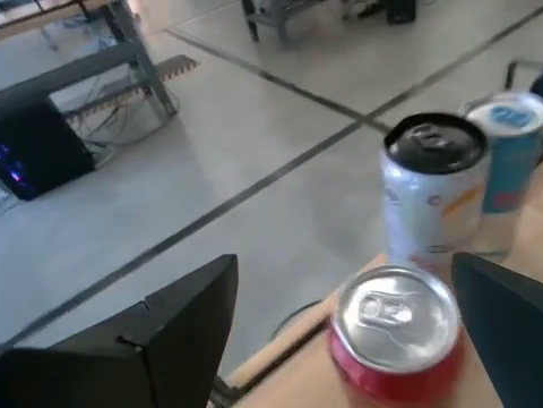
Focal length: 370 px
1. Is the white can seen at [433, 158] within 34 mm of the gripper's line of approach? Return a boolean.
false
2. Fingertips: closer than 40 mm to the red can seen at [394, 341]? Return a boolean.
false
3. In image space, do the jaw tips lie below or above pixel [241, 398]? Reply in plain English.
The jaw tips appear above pixel [241, 398] in the shot.
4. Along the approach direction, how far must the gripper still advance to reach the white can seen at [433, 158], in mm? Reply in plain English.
Around 88 mm forward.
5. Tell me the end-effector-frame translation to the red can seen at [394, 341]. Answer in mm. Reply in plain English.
In the tool frame, the offset from the fingertips to the red can seen at [394, 341] is 23 mm to the right, 50 mm down and 28 mm forward.
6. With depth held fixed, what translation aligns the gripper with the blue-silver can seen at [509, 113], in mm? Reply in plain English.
The move is 115 mm to the right and 32 mm up.
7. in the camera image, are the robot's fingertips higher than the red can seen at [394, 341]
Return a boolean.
True.
